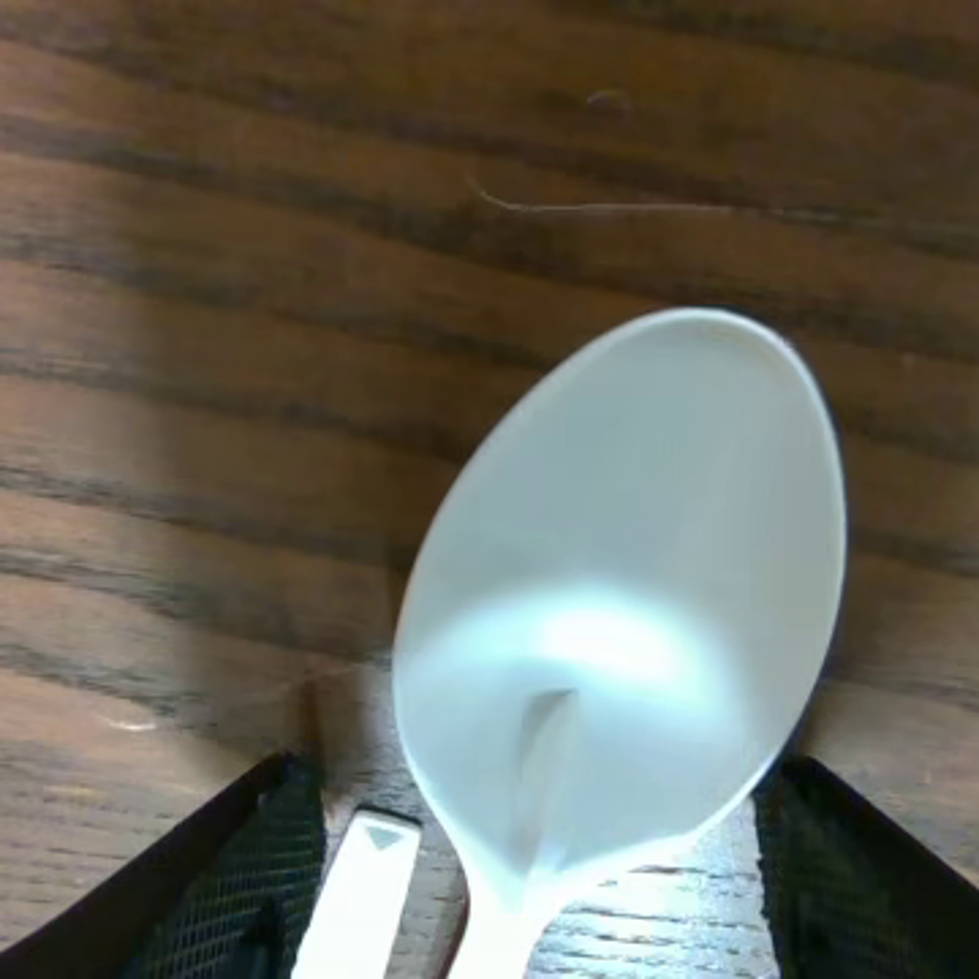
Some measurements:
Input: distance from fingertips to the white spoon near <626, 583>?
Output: ~30 millimetres.
